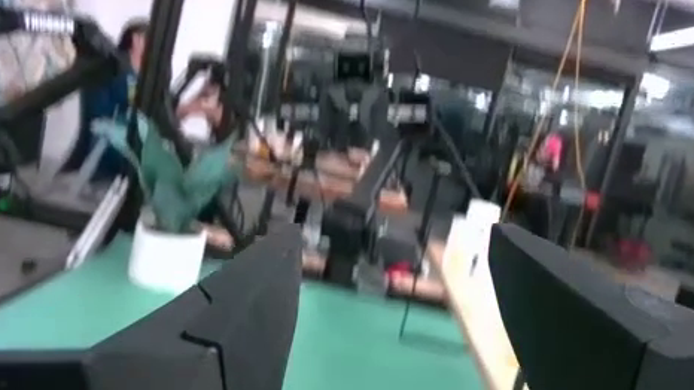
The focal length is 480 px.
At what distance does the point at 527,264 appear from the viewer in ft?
0.292

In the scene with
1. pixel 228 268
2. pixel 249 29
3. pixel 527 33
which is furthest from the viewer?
pixel 527 33

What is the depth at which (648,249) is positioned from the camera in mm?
4330

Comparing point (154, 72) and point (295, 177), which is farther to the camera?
point (295, 177)

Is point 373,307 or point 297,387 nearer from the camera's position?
point 297,387

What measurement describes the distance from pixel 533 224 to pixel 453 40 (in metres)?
1.808

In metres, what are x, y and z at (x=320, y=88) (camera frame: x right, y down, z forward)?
(-0.031, -0.127, 0.576)

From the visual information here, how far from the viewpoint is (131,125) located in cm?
71.3

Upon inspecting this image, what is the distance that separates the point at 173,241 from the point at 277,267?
0.632 meters

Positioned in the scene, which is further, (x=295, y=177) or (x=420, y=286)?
(x=295, y=177)

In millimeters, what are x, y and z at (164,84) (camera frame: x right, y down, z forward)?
(-285, -174, 758)

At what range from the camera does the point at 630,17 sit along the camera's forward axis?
391.7 cm

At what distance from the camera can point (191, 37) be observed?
3.595m

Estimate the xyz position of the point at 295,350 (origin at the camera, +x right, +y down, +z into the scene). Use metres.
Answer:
(-0.062, 0.188, 0.605)

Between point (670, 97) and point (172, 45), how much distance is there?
4521 mm

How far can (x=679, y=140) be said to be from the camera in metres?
4.102

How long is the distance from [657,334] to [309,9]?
156.05 inches

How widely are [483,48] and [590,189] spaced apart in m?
1.597

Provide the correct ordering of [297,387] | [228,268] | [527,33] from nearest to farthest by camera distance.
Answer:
[228,268] → [297,387] → [527,33]

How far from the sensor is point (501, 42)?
4.070m

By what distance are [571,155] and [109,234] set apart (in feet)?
13.883

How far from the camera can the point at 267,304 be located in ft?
0.255

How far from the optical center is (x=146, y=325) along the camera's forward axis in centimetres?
6.5
